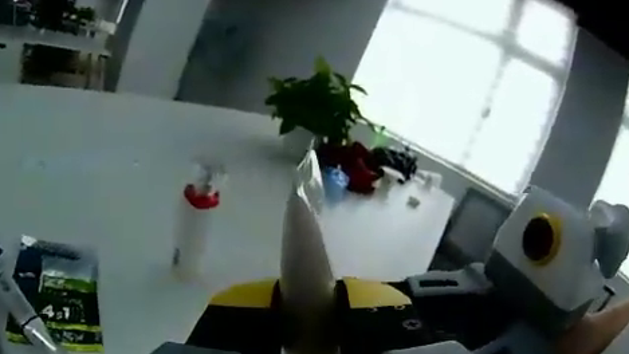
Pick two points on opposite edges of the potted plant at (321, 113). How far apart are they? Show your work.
Physical size ≈ 27.0 cm
Endpoints: (306, 78), (335, 145)
Size in the image = √((335 - 306)² + (145 - 78)²) = 73 px
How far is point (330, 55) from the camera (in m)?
2.437
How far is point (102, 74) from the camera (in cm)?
234.8
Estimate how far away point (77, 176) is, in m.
0.403
